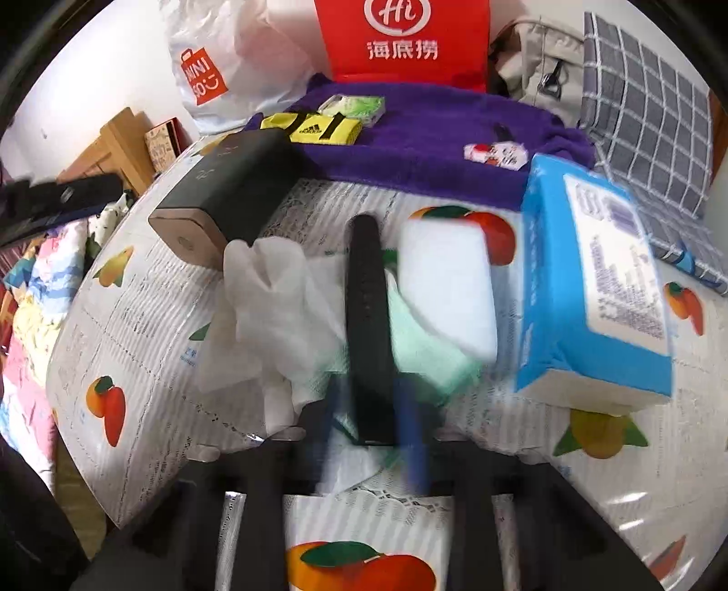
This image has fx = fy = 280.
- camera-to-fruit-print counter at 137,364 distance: 173 mm
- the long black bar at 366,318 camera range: 128 mm
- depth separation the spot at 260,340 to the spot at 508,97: 168 mm
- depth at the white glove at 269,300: 119 mm
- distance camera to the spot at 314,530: 113 mm
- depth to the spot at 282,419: 132 mm
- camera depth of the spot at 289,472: 64 mm
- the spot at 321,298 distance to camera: 127 mm
